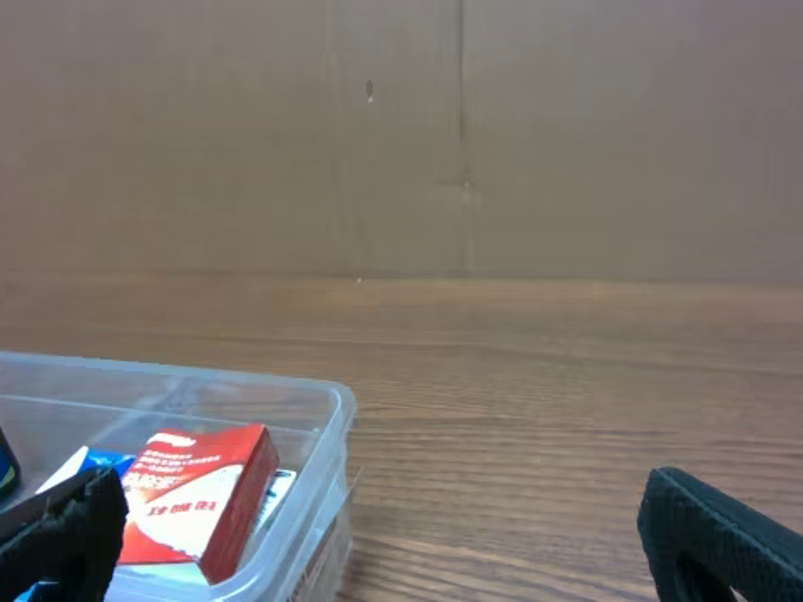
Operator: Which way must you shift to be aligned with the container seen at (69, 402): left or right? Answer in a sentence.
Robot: I'd say left.
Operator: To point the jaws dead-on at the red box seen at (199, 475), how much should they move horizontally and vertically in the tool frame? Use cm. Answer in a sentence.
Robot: To center the red box seen at (199, 475) on the tool axis, the gripper moves 8.8 cm left and 12.2 cm down.
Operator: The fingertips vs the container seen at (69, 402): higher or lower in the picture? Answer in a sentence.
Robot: In the picture, the fingertips appear lower than the container seen at (69, 402).
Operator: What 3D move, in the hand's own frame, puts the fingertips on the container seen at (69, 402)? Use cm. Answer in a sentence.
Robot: Go 20.6 cm left, 14.2 cm down and 22.6 cm forward.
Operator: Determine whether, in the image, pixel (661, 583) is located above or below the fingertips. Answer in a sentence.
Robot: In the image, pixel (661, 583) is below the fingertips.
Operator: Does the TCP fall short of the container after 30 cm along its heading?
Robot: no
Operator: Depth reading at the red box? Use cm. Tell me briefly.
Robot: Depth: 27.1 cm.
